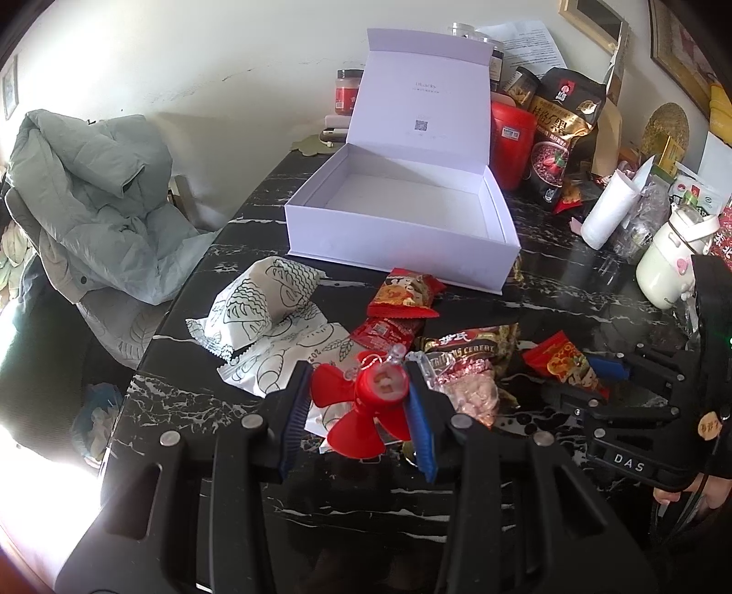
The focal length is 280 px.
Give an estimate of the distance between the spot at pixel [307, 356] and the spot at pixel [506, 423]. I need it in cm. No need to be exact.
around 15 cm

In this picture, how far from the camera is the spot at pixel [307, 356]? I need it in cm. No need to be exact.
around 16 cm

Tell me if the spot at pixel [506, 495] is farther away than the spot at pixel [506, 423]. Answer yes or no.
no

Is the camera more than 80 cm away from the spot at pixel [497, 146]? Answer yes or no.
no

Could you estimate how far the spot at pixel [333, 270] is from the camera? I need it in cm. No need to be exact.
around 27 cm

When you look at this picture and think about how far things are from the camera, which would you say is nearer, the spot at pixel [342, 260] or the spot at pixel [320, 493]?
the spot at pixel [320, 493]

Calculate the distance from the spot at pixel [497, 146] to the spot at pixel [320, 493]. I need it in cm. No need to be exact.
around 51 cm

